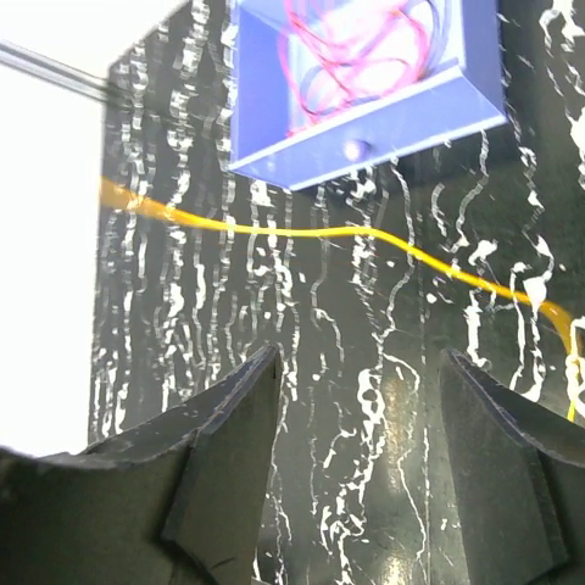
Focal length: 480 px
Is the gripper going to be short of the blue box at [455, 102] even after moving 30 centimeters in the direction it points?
Nope
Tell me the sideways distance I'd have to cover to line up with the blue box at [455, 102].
6.3 centimeters right
